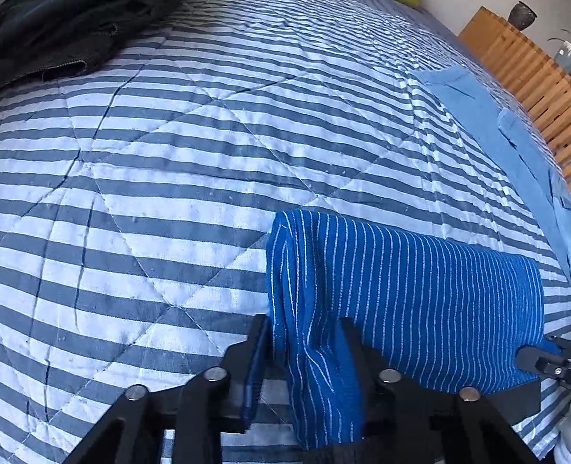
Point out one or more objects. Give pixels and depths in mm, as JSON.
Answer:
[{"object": "light blue garment", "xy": [520, 141], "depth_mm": 331}, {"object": "folded blue pinstriped garment", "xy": [411, 295], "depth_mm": 126}, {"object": "striped quilt", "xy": [147, 172], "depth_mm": 137}]

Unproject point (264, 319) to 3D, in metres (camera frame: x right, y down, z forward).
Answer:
(-0.009, 0.037, 0.110)

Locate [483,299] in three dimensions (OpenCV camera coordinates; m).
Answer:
(0.124, 0.040, 0.132)

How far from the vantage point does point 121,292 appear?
10.7 centimetres

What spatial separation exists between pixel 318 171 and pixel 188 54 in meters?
0.171

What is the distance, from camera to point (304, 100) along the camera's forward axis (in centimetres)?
19.8

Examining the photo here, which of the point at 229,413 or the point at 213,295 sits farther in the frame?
the point at 213,295

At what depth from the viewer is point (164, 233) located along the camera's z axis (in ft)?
0.411

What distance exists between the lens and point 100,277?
0.107 meters

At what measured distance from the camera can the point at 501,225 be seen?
20.7 centimetres

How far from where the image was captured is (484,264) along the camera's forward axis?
14.2cm

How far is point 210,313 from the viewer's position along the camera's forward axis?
11.5 cm

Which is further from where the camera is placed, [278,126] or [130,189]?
[278,126]

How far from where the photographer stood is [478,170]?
23.4 centimetres

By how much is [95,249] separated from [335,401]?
13.5 centimetres

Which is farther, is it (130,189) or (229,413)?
(130,189)

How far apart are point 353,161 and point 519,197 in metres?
0.262

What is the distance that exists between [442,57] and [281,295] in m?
0.616
